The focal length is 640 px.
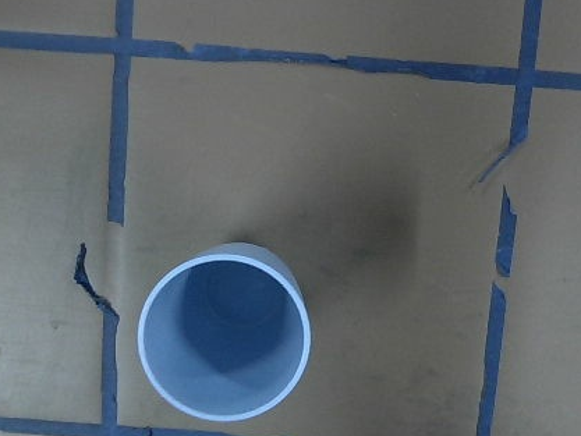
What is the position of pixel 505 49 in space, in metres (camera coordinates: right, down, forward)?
(0.125, -0.098, 0.374)

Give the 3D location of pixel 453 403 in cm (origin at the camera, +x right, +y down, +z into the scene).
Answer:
(10.3, 11.7, 40.1)

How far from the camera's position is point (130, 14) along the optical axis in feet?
1.238

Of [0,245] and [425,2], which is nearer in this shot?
[425,2]

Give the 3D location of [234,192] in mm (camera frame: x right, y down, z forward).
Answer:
(-33, -15, 389)

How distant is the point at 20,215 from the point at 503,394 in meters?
0.318

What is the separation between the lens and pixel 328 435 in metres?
0.406

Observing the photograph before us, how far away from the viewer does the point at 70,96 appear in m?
0.384

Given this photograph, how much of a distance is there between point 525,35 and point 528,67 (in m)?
0.018

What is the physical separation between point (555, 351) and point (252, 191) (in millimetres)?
212

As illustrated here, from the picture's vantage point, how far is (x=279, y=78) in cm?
38.0

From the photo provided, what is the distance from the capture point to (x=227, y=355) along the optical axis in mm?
360

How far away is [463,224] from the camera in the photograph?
387 millimetres

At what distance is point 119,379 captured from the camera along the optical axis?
405 mm

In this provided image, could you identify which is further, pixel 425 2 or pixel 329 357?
pixel 329 357

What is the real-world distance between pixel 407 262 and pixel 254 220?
9.7cm

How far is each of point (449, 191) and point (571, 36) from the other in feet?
0.371

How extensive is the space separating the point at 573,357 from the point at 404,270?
120 millimetres

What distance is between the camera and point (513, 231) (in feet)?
1.270

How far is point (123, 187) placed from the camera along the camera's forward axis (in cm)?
39.0

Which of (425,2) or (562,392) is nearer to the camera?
(425,2)
